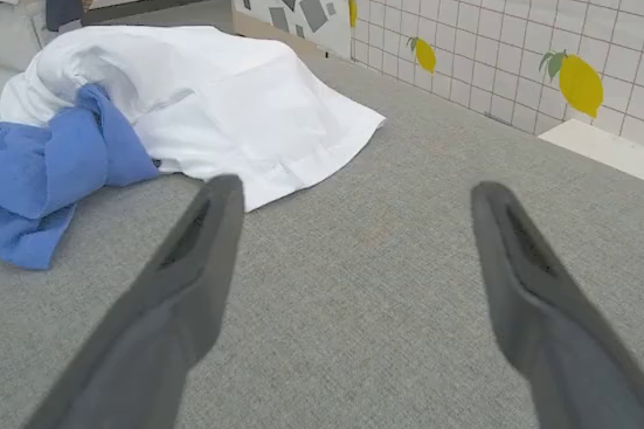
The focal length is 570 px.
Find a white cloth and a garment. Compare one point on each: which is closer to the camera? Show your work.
White cloth: at (228, 110), depth ≈ 38.7 cm
Garment: at (11, 186), depth ≈ 33.2 cm
Depths: 33.2 < 38.7
Closer to the camera: garment
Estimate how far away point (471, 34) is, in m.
1.060
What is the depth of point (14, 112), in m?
0.419
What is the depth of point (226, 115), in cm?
38.4
